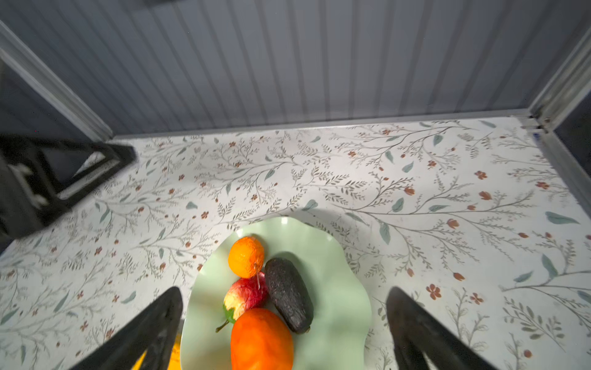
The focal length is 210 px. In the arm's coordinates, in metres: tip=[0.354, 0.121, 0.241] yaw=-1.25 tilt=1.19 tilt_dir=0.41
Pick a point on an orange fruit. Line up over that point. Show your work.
Orange fruit: pixel (261, 343)
Going straight down, the gripper lands at: (319, 345)
Error right in the picture ~ -0.056 m
Error up in the picture ~ -0.001 m
Picture right, in the arm's axes = (cos(yaw), sin(yaw)) = (cos(-1.25), sin(-1.25)) = (0.315, -0.949)
Picture up, in the arm's axes = (-sin(yaw), cos(yaw)) = (0.949, 0.315)
Move = error right * picture right + error up * picture up = -0.056 * (0.315, -0.949) + (-0.001) * (0.949, 0.315) = (-0.019, 0.053) m
New position = tip + move = (0.354, 0.121) + (-0.019, 0.053) = (0.335, 0.174) m
Length of the move = sqrt((-0.019)**2 + 0.053**2) = 0.056 m
Lined up already (within 0.02 m)? 0.056 >= 0.02, so no
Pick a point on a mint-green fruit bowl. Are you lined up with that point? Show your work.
Mint-green fruit bowl: pixel (329, 347)
Going straight down, the gripper lands at: (319, 345)
Error right in the picture ~ 0.012 m
Error up in the picture ~ -0.003 m
Picture right, in the arm's axes = (cos(yaw), sin(yaw)) = (cos(-1.25), sin(-1.25)) = (0.315, -0.949)
Picture up, in the arm's axes = (-sin(yaw), cos(yaw)) = (0.949, 0.315)
Move = error right * picture right + error up * picture up = 0.012 * (0.315, -0.949) + (-0.003) * (0.949, 0.315) = (0.001, -0.012) m
New position = tip + move = (0.354, 0.121) + (0.001, -0.012) = (0.355, 0.109) m
Length of the move = sqrt(0.001**2 + (-0.012)**2) = 0.012 m
Lined up (within 0.02 m)? 0.012 < 0.02, so yes
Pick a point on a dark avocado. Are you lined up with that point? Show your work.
Dark avocado: pixel (286, 287)
Going straight down, the gripper lands at: (319, 345)
Error right in the picture ~ -0.034 m
Error up in the picture ~ 0.054 m
Picture right, in the arm's axes = (cos(yaw), sin(yaw)) = (cos(-1.25), sin(-1.25)) = (0.315, -0.949)
Picture up, in the arm's axes = (-sin(yaw), cos(yaw)) = (0.949, 0.315)
Move = error right * picture right + error up * picture up = -0.034 * (0.315, -0.949) + 0.054 * (0.949, 0.315) = (0.041, 0.049) m
New position = tip + move = (0.354, 0.121) + (0.041, 0.049) = (0.395, 0.170) m
Length of the move = sqrt(0.041**2 + 0.049**2) = 0.064 m
Lined up (within 0.02 m)? 0.064 >= 0.02, so no
